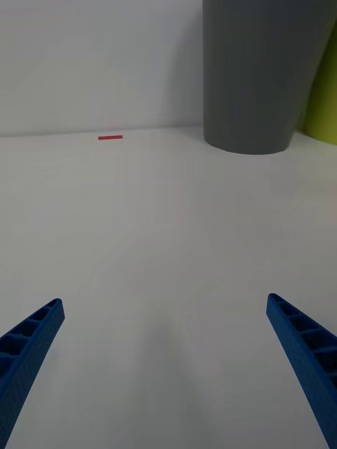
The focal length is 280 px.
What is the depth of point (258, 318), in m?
0.207
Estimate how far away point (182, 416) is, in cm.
15.2
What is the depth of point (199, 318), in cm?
20.6
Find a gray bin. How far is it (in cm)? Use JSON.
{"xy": [262, 74], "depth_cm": 38.7}
